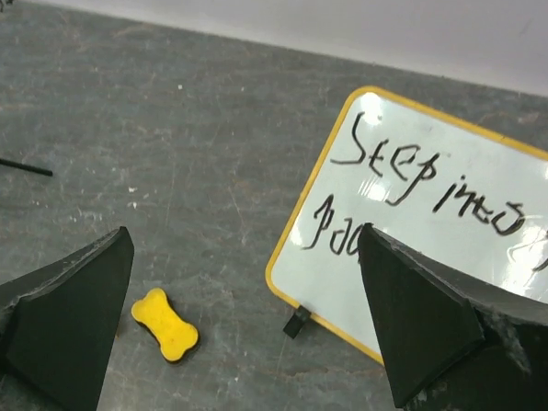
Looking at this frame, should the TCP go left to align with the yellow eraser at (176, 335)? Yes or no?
Yes
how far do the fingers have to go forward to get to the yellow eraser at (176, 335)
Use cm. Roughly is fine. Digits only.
5
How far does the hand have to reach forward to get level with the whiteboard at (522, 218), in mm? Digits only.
91
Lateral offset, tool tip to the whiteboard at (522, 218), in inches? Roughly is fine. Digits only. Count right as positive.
8
